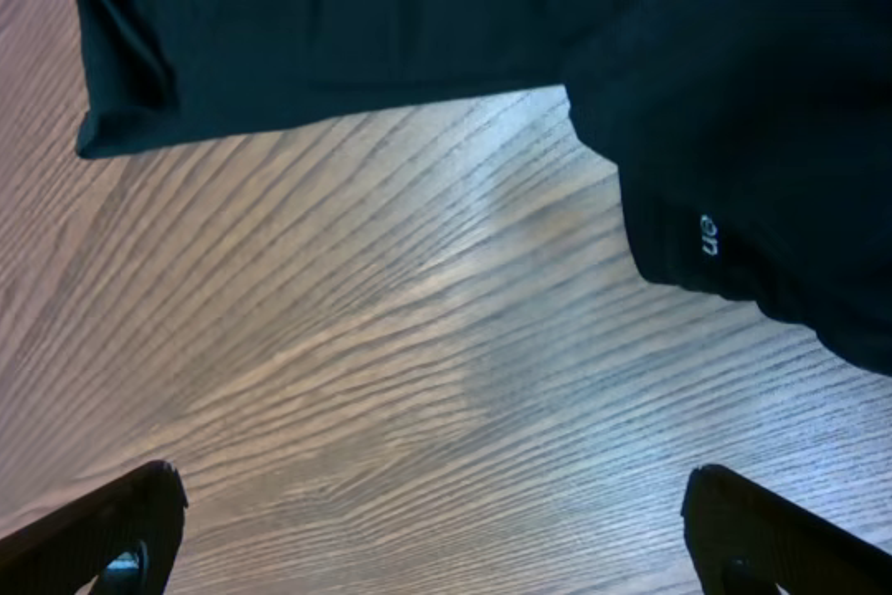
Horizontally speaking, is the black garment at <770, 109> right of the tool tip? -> yes
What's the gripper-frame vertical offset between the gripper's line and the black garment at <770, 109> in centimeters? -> up 5.9
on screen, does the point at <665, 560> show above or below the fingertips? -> below
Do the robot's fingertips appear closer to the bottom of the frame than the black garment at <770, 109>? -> yes
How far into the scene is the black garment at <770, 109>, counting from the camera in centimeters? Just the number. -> 12.6
